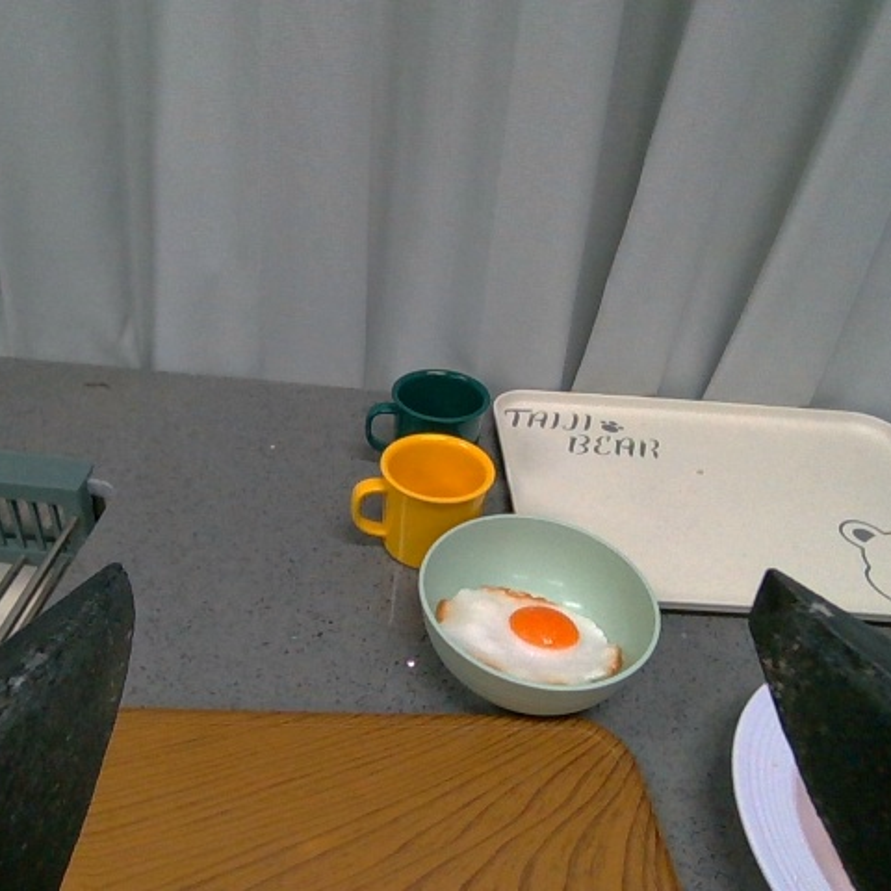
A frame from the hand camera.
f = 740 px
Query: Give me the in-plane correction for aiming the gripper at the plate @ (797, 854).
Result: The move is 18.0 cm right and 24.9 cm down.
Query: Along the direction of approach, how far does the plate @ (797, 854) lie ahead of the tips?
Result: About 11.4 cm, forward only.
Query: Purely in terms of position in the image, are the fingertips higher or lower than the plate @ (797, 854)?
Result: In the image, the fingertips appear higher than the plate @ (797, 854).
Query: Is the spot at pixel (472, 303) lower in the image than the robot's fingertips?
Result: No.
